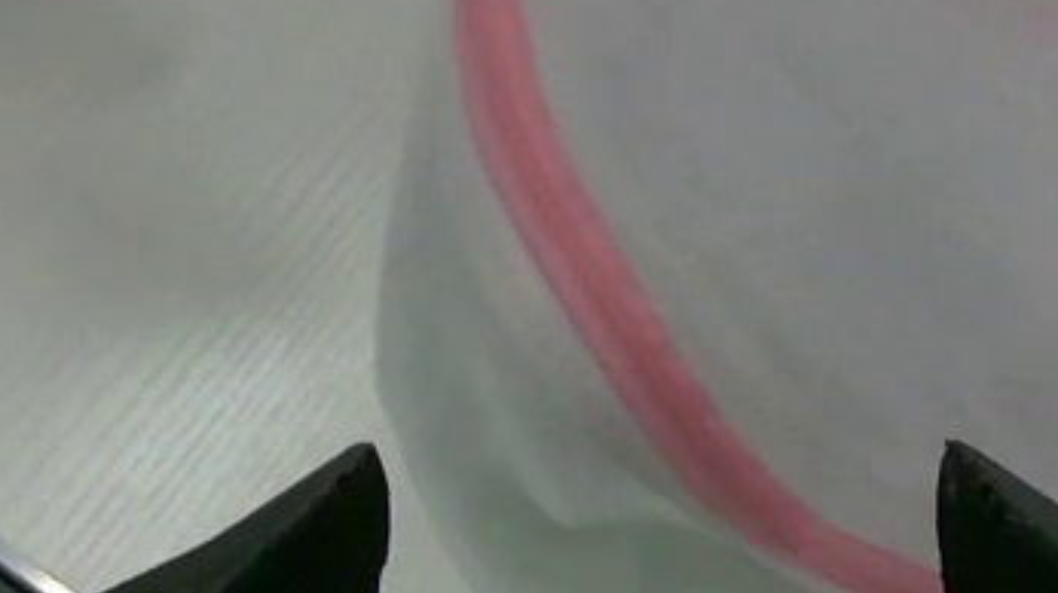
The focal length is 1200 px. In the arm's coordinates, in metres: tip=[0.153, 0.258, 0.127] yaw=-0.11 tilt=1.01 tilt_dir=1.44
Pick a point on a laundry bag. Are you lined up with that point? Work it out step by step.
Laundry bag: pixel (830, 209)
Going straight down, the gripper lands at: (637, 473)
Error right in the picture ≈ 0.044 m
Error up in the picture ≈ 0.060 m
Picture right, in the arm's axes = (cos(yaw), sin(yaw)) = (cos(-0.11), sin(-0.11)) = (0.994, -0.110)
Picture up, in the arm's axes = (-sin(yaw), cos(yaw)) = (0.110, 0.994)
Move = error right * picture right + error up * picture up = 0.044 * (0.994, -0.110) + 0.060 * (0.110, 0.994) = (0.050, 0.055) m
Goal = tip + move = (0.153, 0.258) + (0.050, 0.055) = (0.203, 0.313) m
Distance to move = sqrt(0.050^2 + 0.055^2) = 0.074 m
Lined up (within 0.02 m)? 0.074 >= 0.02, so no
